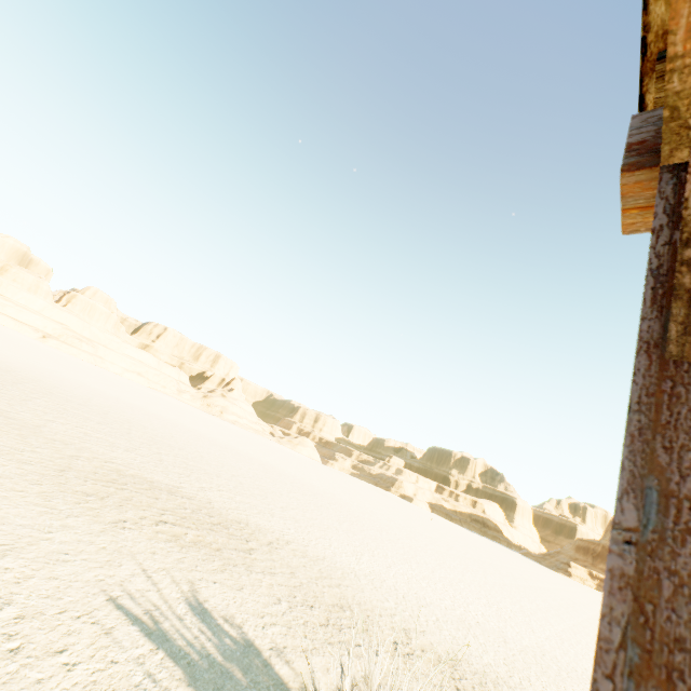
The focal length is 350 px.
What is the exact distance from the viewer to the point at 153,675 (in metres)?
3.18

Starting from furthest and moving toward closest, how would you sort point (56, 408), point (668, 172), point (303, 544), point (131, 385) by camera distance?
1. point (131, 385)
2. point (56, 408)
3. point (303, 544)
4. point (668, 172)

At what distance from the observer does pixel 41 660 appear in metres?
2.84

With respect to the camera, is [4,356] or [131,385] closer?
[4,356]

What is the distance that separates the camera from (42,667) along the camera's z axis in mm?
2779

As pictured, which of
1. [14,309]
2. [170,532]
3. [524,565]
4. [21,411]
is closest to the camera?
[170,532]

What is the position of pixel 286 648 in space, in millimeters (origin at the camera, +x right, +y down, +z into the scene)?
(-764, 3934, 4488)

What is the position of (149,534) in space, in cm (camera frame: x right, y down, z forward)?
(-340, 329, 600)

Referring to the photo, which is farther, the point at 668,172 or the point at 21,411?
the point at 21,411

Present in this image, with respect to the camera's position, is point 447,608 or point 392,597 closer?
point 392,597

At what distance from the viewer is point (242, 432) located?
75.8 m

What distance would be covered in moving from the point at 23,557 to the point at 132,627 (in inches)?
62.7

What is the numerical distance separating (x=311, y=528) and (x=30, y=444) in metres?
8.42

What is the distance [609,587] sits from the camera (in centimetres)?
41

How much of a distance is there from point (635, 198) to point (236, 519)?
1040 centimetres

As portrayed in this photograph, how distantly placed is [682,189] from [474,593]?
16.9 m

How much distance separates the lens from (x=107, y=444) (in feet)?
36.5

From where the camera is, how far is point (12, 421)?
9.02 meters

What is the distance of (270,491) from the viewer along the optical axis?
52.1 feet

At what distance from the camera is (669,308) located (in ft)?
1.70

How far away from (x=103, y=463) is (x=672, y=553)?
1110 cm

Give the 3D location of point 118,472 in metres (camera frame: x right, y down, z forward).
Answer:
(-5.73, 3.20, 8.71)

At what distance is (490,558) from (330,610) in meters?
35.1
